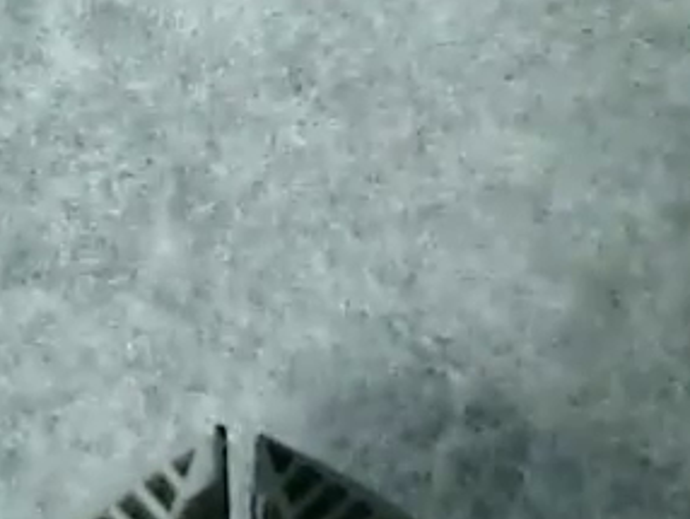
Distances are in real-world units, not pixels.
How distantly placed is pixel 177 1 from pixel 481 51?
0.05 meters

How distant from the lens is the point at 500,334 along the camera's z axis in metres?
0.15

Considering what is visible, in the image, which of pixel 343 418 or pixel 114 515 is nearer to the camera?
pixel 114 515

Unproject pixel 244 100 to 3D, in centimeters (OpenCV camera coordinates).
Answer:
(-1.5, -2.4, 16.6)

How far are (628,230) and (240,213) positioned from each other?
5.6 cm

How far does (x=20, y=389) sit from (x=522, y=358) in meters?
0.07

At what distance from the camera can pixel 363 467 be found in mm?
151

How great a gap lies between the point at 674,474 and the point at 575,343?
2.2cm

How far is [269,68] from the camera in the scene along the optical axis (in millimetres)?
167

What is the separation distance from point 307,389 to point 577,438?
0.04 meters

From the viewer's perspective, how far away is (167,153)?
0.17 meters

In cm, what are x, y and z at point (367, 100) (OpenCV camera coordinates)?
(0.3, -2.4, 16.4)

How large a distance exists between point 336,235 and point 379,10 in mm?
36

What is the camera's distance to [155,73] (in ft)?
0.55

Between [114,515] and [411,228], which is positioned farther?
[411,228]

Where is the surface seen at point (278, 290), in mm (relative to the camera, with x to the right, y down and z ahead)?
(-10, 5, 158)

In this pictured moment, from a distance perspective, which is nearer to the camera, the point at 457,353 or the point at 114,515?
the point at 114,515

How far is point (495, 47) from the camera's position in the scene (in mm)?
164

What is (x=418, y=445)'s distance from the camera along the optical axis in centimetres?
15.1

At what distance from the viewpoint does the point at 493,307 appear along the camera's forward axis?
0.508 ft

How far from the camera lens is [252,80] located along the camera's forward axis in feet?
0.55
